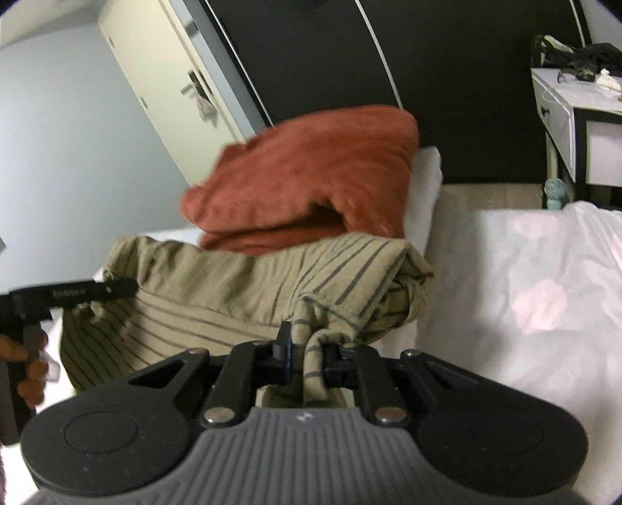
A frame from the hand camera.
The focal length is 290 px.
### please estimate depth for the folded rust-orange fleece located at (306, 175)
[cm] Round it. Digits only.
23

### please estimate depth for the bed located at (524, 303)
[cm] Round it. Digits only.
25

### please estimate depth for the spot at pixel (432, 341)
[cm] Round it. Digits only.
27

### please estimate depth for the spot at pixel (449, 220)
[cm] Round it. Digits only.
39

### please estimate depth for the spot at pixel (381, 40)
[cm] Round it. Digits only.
87

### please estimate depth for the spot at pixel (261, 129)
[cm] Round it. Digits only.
152

